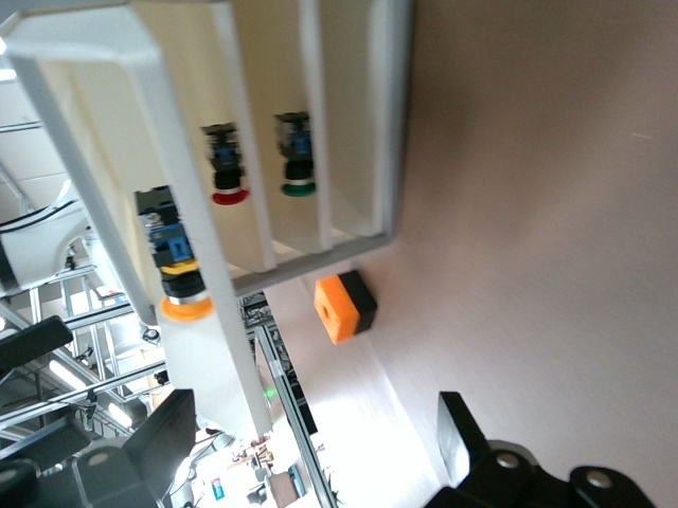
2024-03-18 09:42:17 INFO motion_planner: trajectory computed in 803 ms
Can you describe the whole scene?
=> A light-coloured bin with dividers holds three push-button switches with orange, red and green caps, and an orange and black block sits outside it on a smooth brownish-grey surface. Dark gripper parts show along the bottom of the view. Metal framing, lights and other equipment fill the background on the left.
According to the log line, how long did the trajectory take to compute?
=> 803 ms
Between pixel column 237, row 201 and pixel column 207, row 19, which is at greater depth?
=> Pixel column 237, row 201.
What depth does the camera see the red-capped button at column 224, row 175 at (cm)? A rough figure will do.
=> 42 cm.
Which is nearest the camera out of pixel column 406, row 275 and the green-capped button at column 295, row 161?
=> The green-capped button at column 295, row 161.
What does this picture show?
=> A robot gripper's view of a pale divided bin holding push-button switches, with an orange and black block on the plain surface beside it.
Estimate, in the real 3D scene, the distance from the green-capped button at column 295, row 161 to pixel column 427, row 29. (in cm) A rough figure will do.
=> 16 cm.
